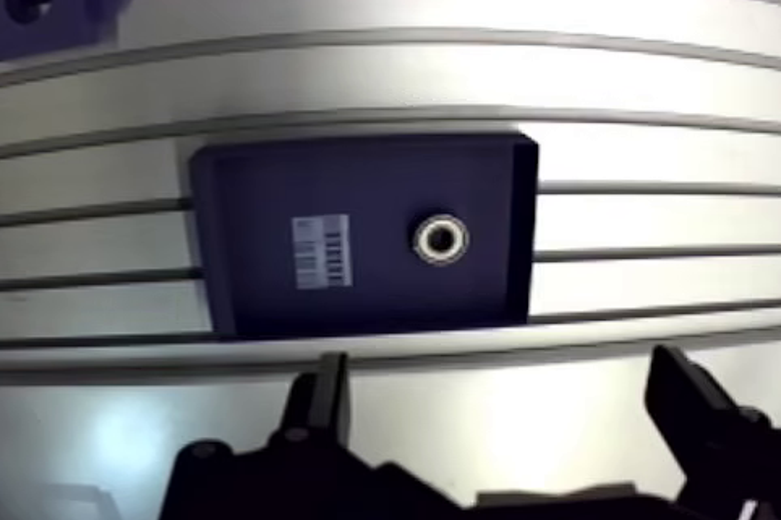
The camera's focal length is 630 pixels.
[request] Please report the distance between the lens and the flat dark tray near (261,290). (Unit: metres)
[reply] 0.412 metres
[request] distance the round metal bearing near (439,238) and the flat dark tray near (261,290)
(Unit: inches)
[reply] 4.9 inches
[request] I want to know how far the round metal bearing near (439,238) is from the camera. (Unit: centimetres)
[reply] 40.4 centimetres
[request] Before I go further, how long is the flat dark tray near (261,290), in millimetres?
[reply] 210 millimetres
